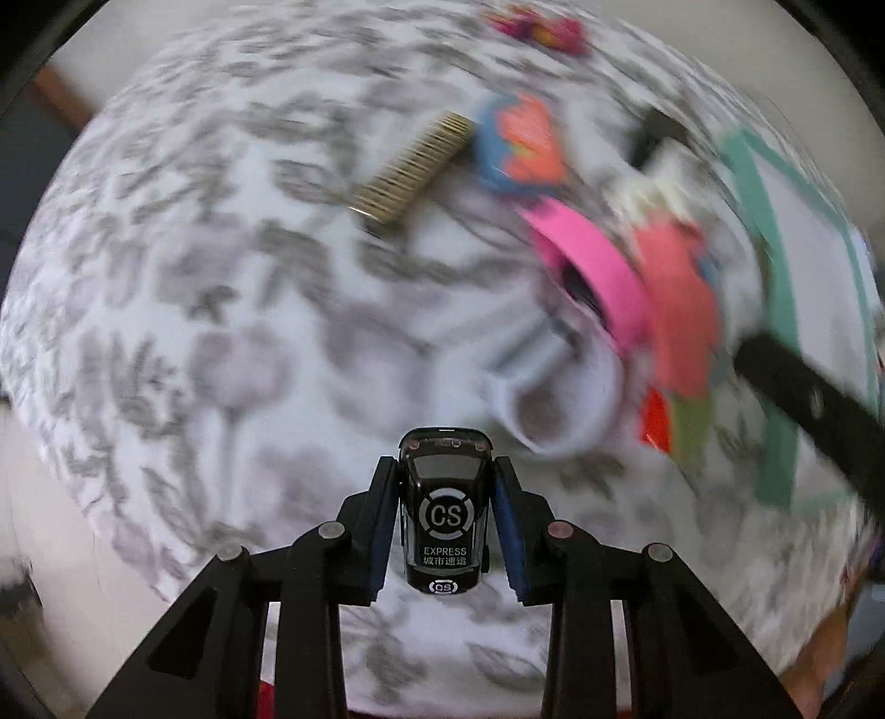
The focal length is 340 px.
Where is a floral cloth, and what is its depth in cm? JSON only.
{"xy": [220, 344], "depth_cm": 14.2}
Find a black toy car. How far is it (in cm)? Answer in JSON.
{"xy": [445, 512], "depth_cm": 9.8}
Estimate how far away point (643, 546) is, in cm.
13.8
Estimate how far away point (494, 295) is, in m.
0.147
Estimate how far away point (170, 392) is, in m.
0.139
